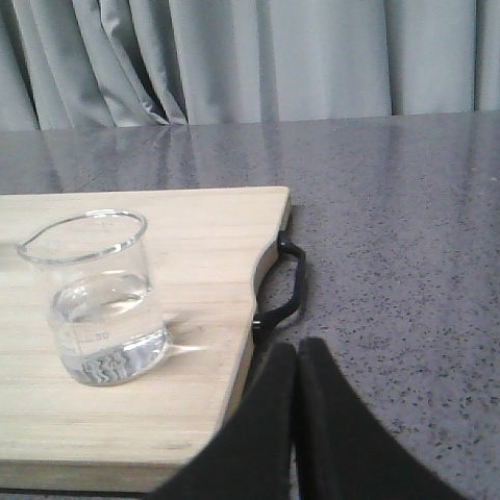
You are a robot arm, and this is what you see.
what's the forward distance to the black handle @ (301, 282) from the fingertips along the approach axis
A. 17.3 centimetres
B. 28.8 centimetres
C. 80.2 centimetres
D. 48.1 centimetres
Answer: A
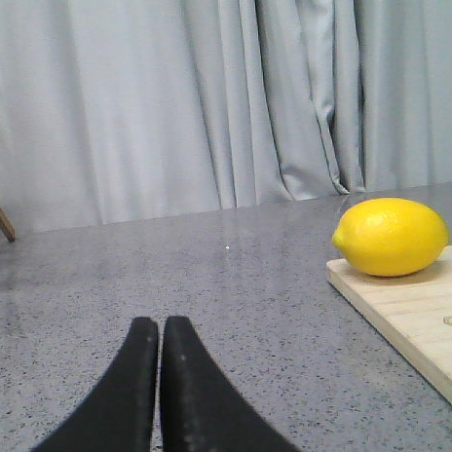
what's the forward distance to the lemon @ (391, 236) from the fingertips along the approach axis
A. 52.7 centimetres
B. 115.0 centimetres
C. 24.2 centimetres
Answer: C
